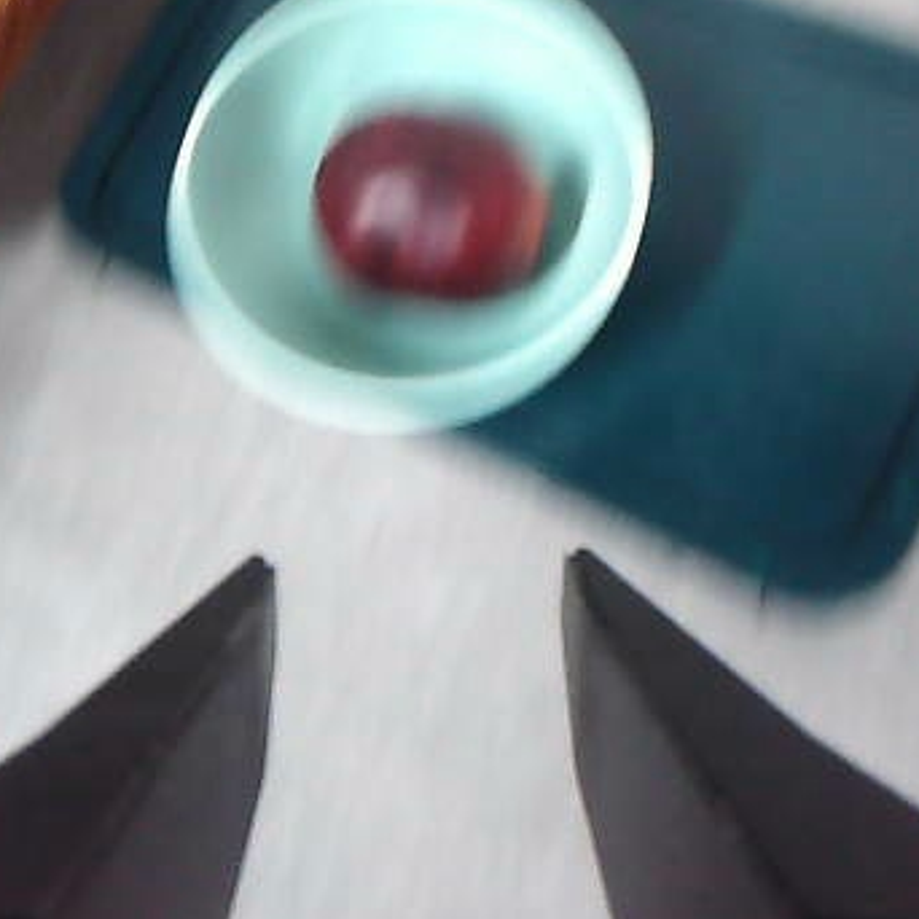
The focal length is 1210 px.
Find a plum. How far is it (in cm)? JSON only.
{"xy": [431, 205], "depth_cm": 29.5}
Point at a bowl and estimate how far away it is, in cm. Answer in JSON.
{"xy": [237, 267], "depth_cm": 32.2}
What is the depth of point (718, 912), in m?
0.08
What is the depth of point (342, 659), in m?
0.33
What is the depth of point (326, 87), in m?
0.34
